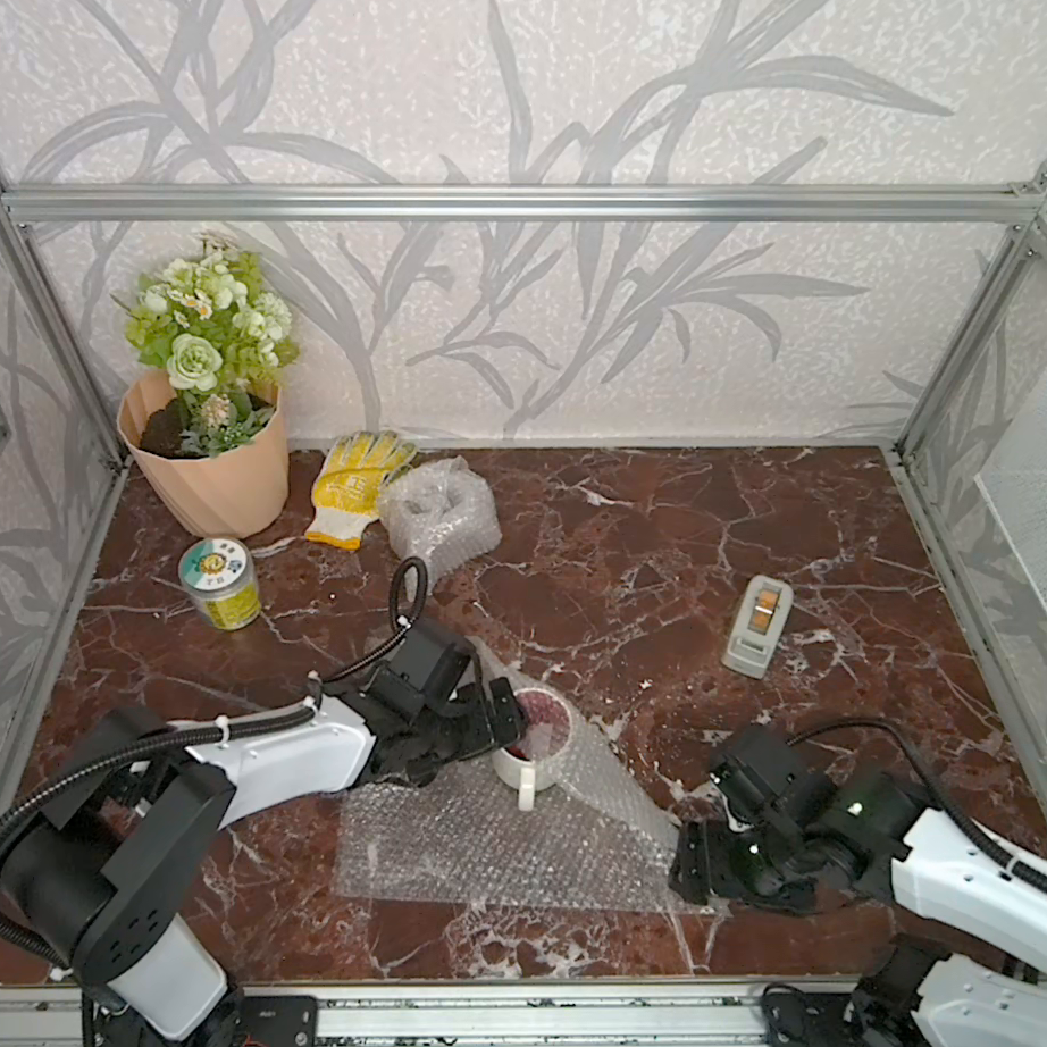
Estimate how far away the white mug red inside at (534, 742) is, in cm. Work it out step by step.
Edges: (516, 792), (552, 692)
Physical size ~ 11.0 cm
Apparent size = sqrt((552 - 516)**2 + (792 - 692)**2) = 106 px
Focal length ~ 840 px
Distance from the camera = focal length * physical size / apparent size = 840 * 11.0 / 106 = 87.2 cm
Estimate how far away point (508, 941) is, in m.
0.808
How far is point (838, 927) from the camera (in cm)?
81.6
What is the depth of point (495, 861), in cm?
85.2
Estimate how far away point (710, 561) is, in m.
1.100
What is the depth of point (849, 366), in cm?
117.5
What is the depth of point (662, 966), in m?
0.794
